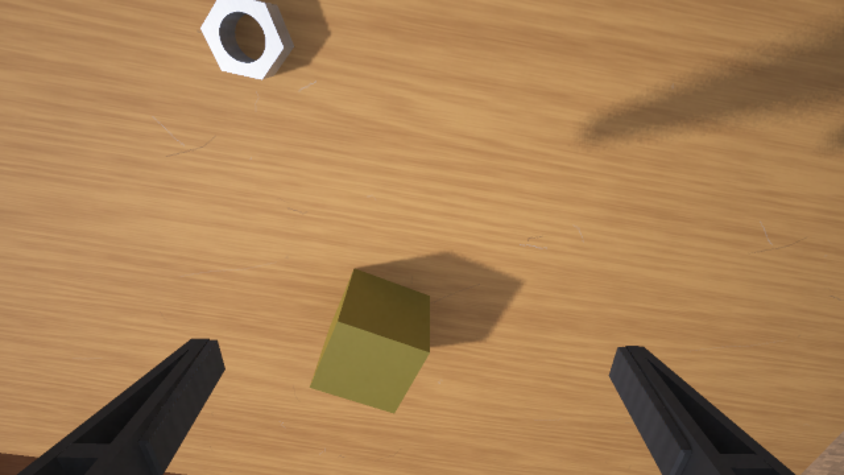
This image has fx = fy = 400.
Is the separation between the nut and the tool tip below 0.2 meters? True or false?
true
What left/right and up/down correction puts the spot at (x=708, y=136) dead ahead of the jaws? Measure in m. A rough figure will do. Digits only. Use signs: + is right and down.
(0.12, -0.03)
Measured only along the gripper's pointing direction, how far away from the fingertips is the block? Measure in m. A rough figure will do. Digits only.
0.06
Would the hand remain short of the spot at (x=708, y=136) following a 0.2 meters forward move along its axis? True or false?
false
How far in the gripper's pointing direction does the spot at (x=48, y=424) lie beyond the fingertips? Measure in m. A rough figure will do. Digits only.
0.11
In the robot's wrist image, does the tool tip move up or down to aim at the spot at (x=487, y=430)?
down
